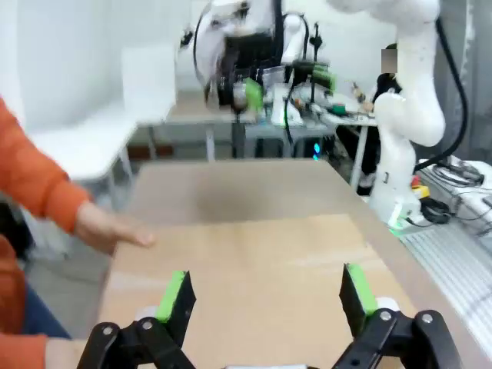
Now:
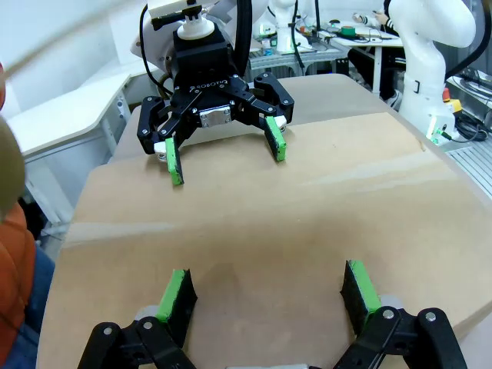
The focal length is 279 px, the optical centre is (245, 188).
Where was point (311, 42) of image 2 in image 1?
[303, 116]
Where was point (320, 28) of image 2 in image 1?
[313, 101]
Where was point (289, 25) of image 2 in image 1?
[283, 100]
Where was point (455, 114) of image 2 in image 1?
[422, 199]
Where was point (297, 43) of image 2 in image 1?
[290, 117]
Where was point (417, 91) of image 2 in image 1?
[385, 182]
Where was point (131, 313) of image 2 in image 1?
hidden
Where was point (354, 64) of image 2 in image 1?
[340, 139]
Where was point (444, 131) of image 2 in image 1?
[408, 216]
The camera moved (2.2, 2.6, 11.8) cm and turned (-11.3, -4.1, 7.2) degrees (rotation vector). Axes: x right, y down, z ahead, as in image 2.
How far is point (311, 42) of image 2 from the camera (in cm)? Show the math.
Same point in image 1: (303, 116)
Lens distortion: too large to triangulate
Estimated depth: about 163.4 cm
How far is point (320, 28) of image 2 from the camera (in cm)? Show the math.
Same point in image 1: (313, 101)
Lens distortion: too large to triangulate
Estimated depth: about 183.9 cm
